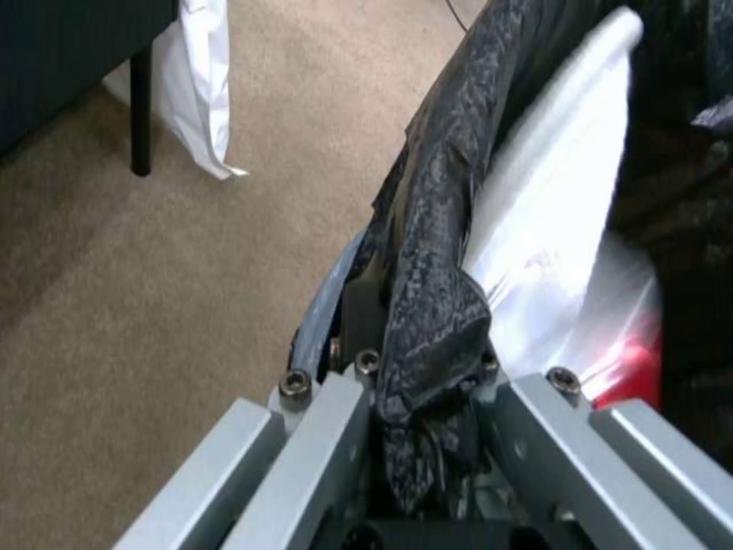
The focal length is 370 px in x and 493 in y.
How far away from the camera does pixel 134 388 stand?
0.438 m

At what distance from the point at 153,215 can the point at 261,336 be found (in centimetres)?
20.9

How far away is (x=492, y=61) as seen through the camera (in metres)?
0.100

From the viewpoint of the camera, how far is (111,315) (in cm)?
46.1

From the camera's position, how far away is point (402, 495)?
0.267 feet

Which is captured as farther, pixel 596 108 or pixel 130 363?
pixel 130 363

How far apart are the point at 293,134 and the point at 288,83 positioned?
12.6cm

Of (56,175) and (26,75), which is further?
(56,175)

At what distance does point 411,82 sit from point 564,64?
1031mm

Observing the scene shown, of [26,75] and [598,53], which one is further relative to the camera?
[26,75]

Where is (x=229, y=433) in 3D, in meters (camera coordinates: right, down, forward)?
(-0.027, 0.023, 0.072)

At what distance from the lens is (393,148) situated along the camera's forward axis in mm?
890

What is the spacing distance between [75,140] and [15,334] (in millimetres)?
239

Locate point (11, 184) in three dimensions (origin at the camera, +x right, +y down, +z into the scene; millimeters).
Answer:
(-456, -84, 473)

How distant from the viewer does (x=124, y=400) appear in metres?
0.428

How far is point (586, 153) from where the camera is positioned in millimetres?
118

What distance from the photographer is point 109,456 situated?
1.309 feet

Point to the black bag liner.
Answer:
(427, 305)
